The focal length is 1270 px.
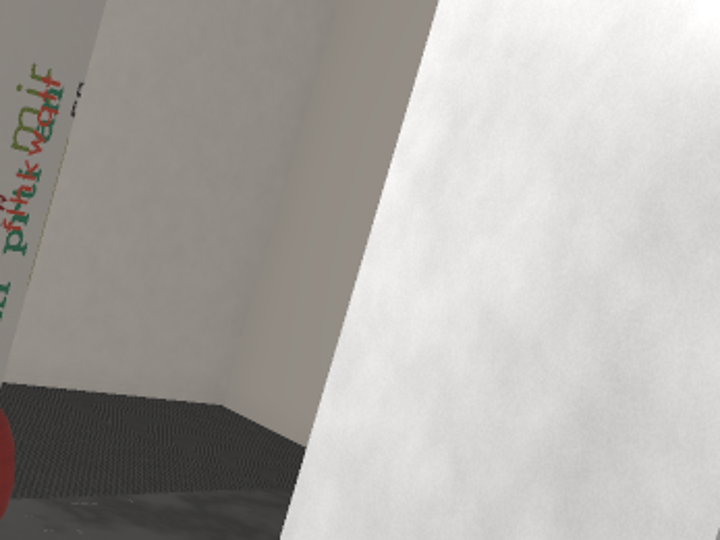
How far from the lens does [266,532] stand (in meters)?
0.565

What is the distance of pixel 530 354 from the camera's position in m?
0.319

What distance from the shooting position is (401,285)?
0.384 m

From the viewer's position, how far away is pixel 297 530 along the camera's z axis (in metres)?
0.406

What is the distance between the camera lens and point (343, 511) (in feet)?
1.256

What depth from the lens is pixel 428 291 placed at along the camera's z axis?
37.0 cm

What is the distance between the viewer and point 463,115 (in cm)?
37.6

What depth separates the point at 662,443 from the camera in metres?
0.270

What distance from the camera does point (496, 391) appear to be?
32.8 cm
